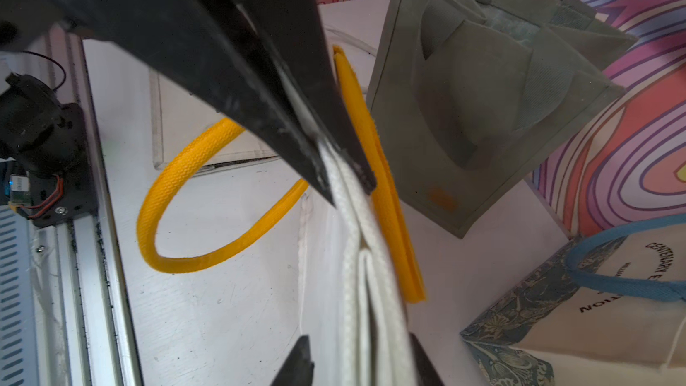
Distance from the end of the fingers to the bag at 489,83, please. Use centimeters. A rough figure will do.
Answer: 32 centimeters, roughly.
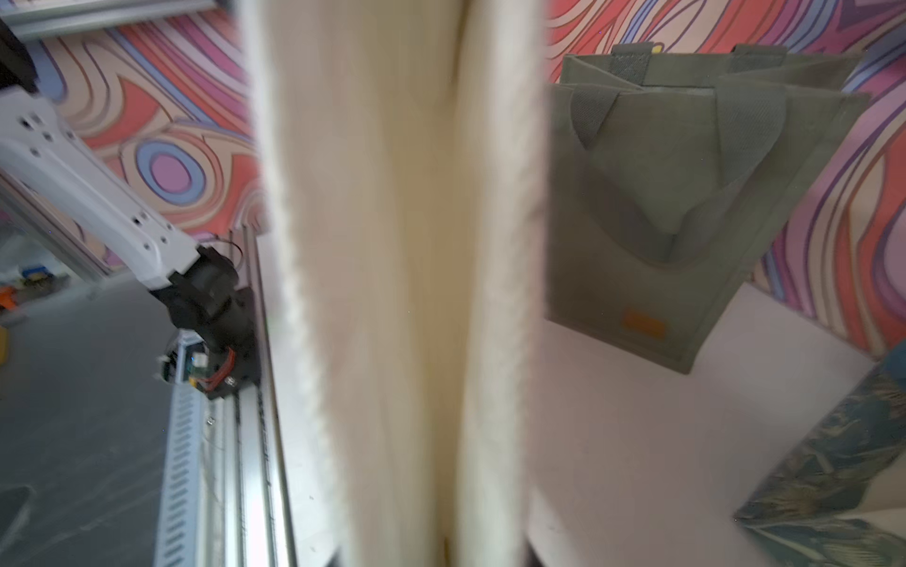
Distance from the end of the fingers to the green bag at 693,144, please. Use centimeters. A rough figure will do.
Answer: 35 centimeters, roughly.
